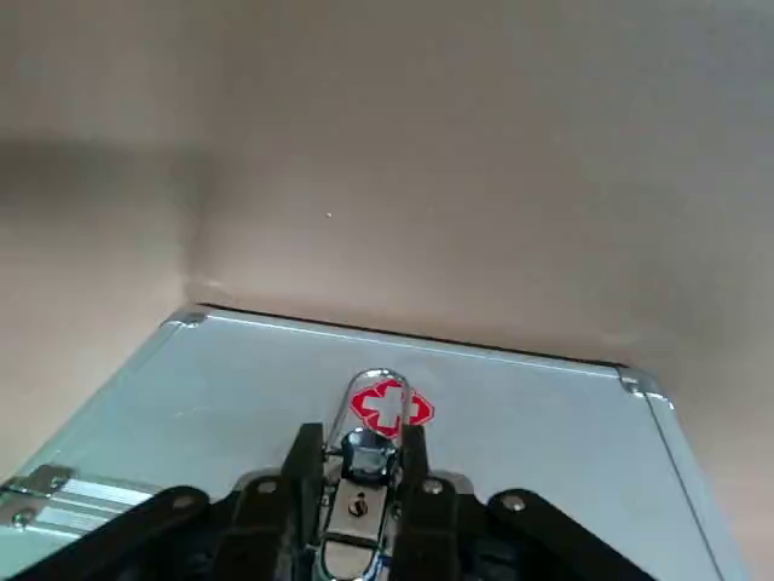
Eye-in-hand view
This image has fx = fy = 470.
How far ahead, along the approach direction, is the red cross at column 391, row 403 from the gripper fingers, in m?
Around 0.036 meters
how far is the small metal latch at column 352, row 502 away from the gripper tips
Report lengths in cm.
Around 1.8 centimeters
